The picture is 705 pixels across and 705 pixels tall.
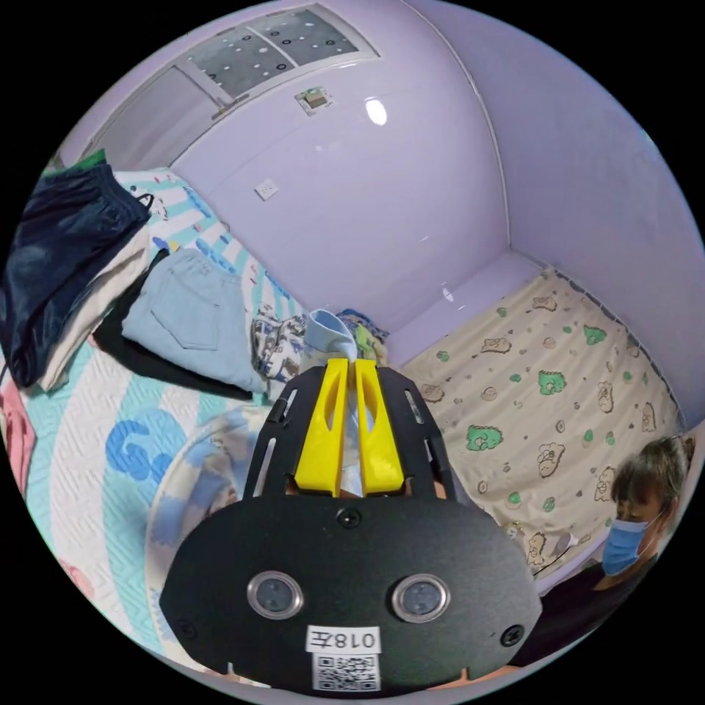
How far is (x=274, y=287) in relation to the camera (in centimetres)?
135.3

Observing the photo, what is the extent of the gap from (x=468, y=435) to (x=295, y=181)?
2.266m

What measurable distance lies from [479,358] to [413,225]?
135.0 centimetres

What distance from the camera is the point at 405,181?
125.8 cm

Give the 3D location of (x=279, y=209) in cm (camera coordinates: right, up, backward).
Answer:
(-52.0, 103.2, -115.7)

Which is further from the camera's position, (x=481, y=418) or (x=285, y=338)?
(x=481, y=418)

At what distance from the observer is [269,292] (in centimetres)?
120.3

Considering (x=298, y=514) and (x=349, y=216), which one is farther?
(x=349, y=216)

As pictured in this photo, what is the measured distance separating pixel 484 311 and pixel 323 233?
1718 mm

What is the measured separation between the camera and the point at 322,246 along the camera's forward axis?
1.471m

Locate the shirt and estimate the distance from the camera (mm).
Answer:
[213, 455], 333 mm

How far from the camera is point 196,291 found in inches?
17.41

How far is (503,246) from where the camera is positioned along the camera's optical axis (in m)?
2.041

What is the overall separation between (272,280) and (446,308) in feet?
6.209

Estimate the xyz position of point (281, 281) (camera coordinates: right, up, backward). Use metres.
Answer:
(-0.591, 0.626, -1.549)

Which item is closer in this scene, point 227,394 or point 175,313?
point 175,313

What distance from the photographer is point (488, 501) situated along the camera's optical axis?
1.173m

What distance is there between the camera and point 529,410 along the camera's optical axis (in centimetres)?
129.0

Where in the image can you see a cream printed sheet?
[543,396]
